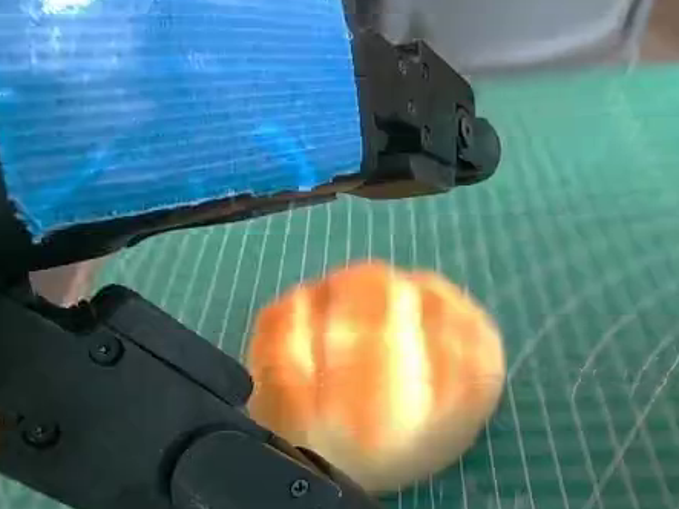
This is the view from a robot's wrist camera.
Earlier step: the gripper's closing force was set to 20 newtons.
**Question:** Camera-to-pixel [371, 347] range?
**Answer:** 16.0 cm

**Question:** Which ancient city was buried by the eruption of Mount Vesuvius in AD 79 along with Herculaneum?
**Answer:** Pompeii was buried along with Herculaneum.

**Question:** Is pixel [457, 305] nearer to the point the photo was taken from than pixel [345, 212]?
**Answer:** yes

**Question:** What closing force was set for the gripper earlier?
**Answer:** The closing force was set to 20 newtons.

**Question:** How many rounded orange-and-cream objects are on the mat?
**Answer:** Just one

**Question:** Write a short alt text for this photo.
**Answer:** A black gripper with blue tape hovers near a round, bread-like object on a green mat.

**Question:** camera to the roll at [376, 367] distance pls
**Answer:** 15.6 cm

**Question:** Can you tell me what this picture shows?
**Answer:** It shows a close view of black gripper parts, one covered in a ribbed blue material, beside a blurry orange-and-cream rounded object on a green surface marked with pale lines.

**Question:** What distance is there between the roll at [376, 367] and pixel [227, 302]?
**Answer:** 10.5 cm

